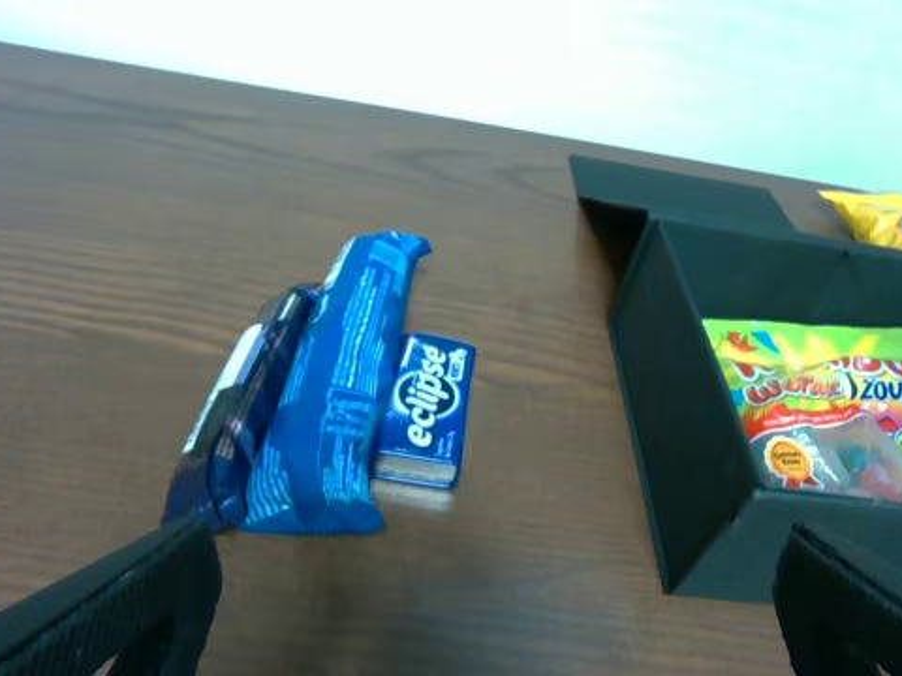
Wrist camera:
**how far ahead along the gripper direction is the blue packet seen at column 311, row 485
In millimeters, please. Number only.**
114

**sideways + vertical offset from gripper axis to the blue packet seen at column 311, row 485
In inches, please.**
2.7 to the left, 3.2 down

